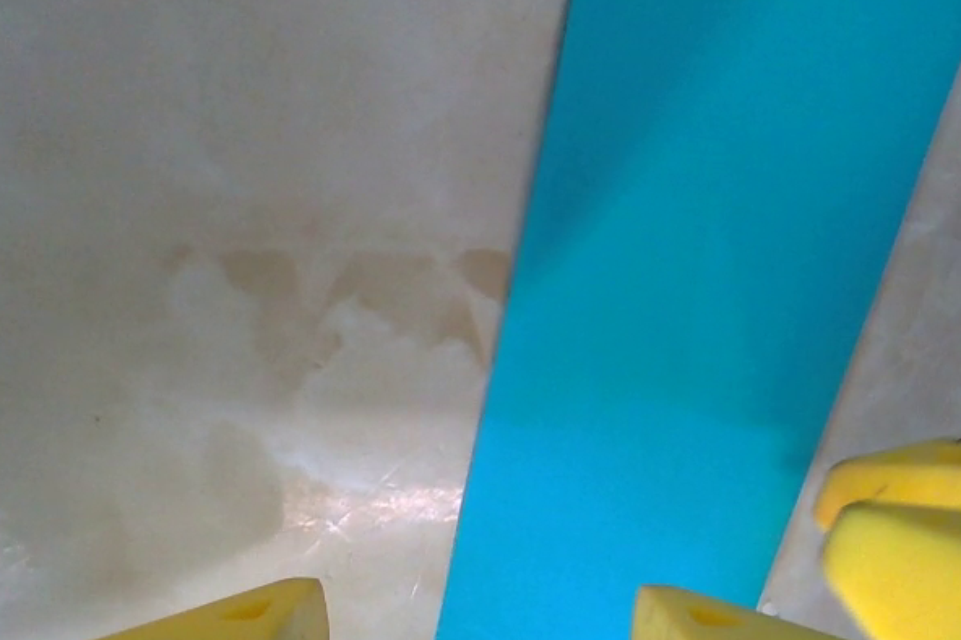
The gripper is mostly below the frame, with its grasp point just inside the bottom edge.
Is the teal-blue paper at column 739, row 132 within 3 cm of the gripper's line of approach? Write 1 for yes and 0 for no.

0

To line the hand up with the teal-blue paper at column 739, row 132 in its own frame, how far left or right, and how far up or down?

4.9 cm right, then 6.1 cm up

